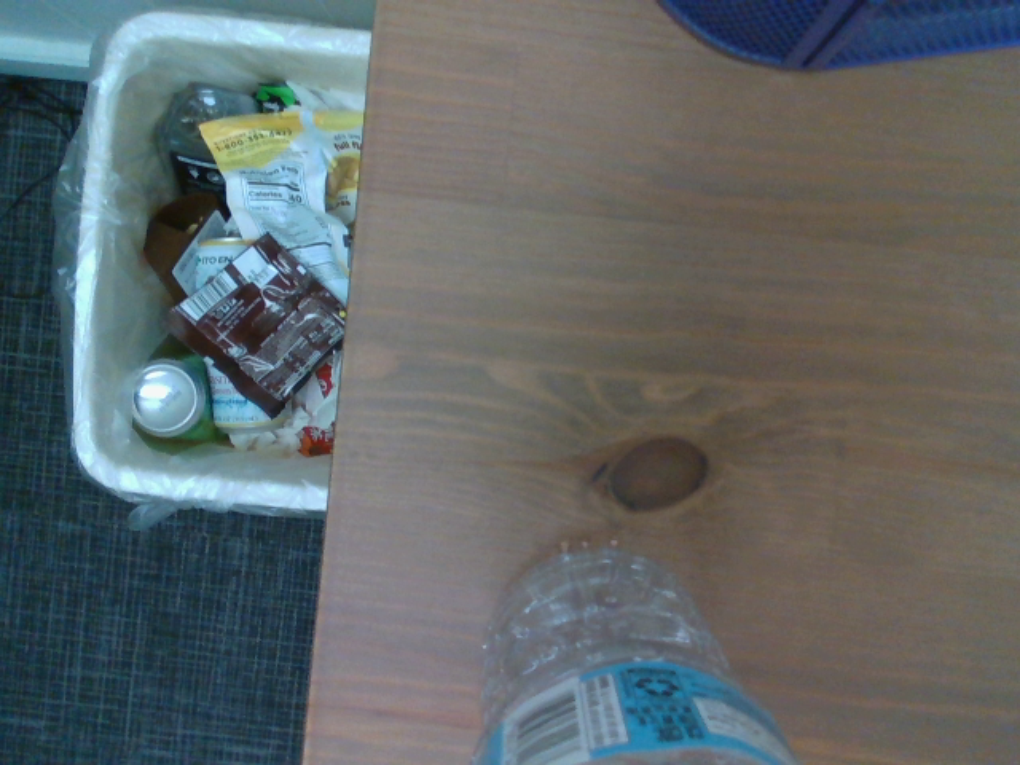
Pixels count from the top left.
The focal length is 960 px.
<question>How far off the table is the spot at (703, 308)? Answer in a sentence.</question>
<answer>Its height is 0.0 centimetres.</answer>
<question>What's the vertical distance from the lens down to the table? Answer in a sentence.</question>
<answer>It's 28.0 centimetres up.</answer>
